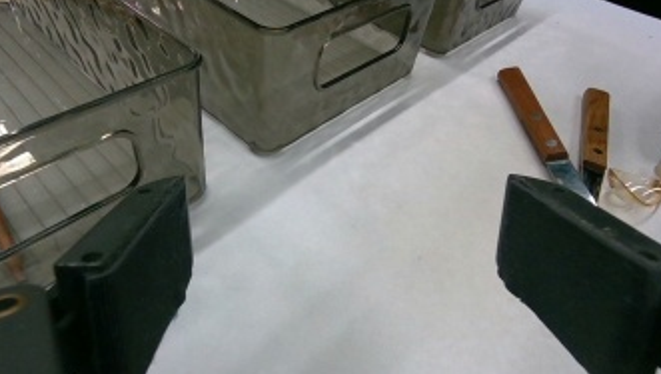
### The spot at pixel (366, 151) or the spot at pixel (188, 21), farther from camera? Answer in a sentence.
Of the spot at pixel (366, 151) and the spot at pixel (188, 21), the one sitting further away is the spot at pixel (366, 151).

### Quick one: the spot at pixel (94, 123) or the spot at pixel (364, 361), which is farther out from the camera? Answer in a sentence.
Of the pair the spot at pixel (364, 361) and the spot at pixel (94, 123), the one farther out is the spot at pixel (364, 361).

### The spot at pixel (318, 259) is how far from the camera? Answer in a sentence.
The depth at the spot at pixel (318, 259) is 0.198 metres.

